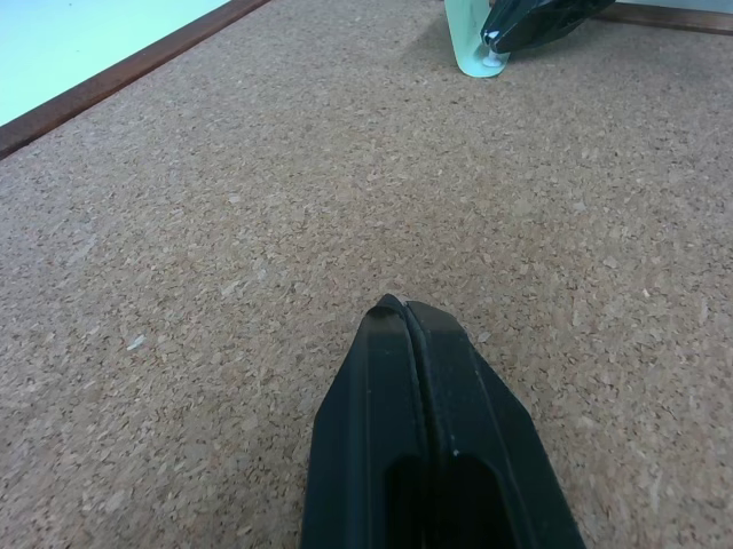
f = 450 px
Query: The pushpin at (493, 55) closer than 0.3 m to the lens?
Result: yes
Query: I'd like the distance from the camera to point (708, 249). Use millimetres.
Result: around 117 mm
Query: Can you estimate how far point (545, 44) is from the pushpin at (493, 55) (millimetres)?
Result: around 34 mm
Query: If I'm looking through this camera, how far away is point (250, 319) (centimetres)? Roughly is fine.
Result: around 11 cm
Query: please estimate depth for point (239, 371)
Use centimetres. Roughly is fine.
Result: around 10 cm
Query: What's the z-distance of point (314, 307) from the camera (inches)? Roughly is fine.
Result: around 4 in
